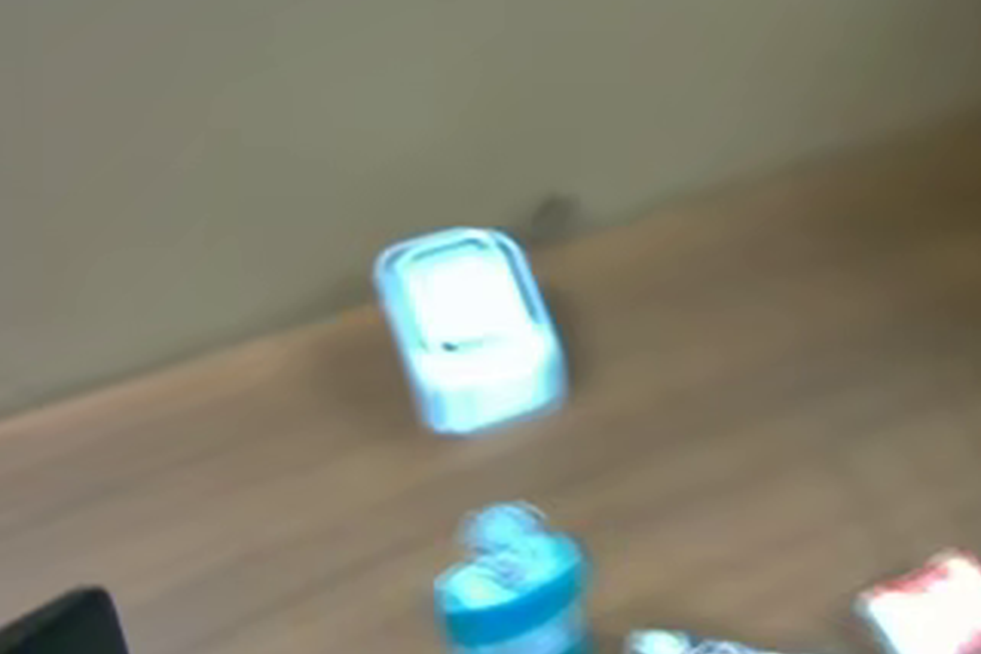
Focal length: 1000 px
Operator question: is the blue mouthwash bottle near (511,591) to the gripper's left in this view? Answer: Yes.
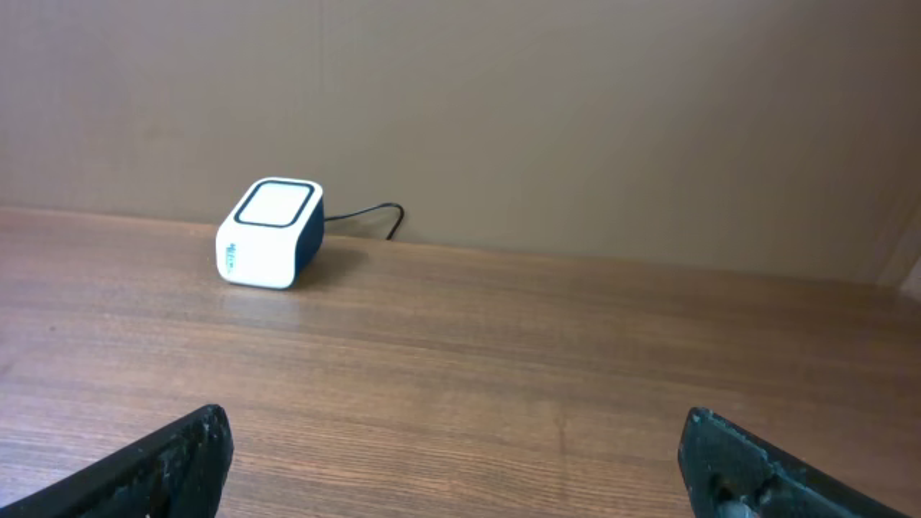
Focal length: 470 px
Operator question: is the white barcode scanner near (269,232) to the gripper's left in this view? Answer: Yes.
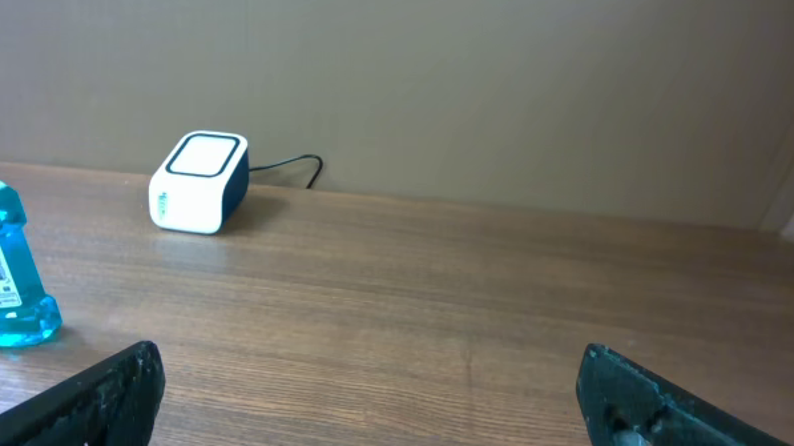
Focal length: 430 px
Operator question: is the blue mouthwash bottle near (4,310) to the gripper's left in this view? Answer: Yes.
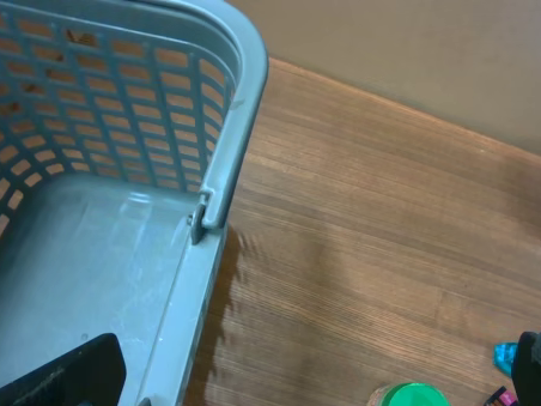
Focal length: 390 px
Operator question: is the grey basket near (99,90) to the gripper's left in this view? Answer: Yes.
